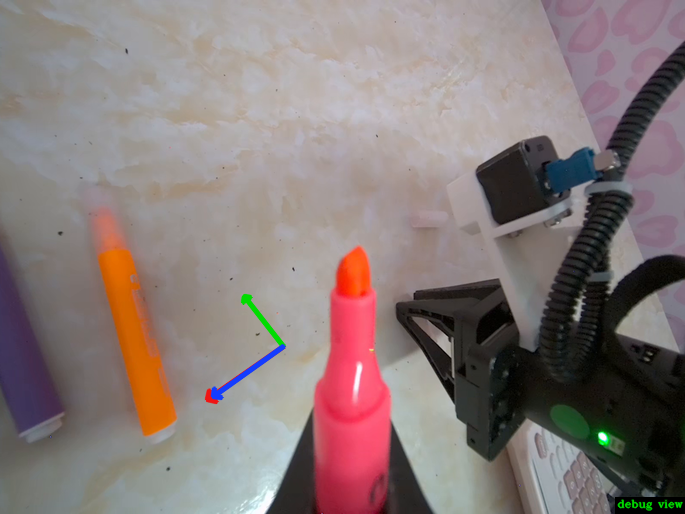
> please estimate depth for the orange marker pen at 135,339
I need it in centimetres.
15.4 centimetres.
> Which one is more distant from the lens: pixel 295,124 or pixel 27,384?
Pixel 295,124.
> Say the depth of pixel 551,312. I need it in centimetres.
11.2 centimetres.
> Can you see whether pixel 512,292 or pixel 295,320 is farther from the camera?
Pixel 295,320.
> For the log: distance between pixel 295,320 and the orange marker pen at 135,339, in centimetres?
9.1 centimetres.
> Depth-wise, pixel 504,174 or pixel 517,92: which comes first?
Pixel 504,174.
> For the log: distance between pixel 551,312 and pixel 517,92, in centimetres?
43.4 centimetres.
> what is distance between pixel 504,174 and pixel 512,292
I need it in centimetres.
5.4 centimetres.
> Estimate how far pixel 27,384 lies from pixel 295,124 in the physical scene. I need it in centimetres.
21.9 centimetres.
